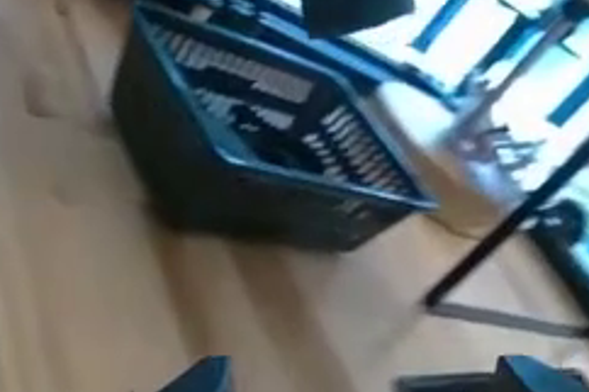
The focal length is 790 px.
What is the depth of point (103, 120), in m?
0.382
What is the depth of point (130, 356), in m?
0.278
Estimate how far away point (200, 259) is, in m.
0.347
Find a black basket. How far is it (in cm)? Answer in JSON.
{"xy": [249, 101], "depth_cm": 44.0}
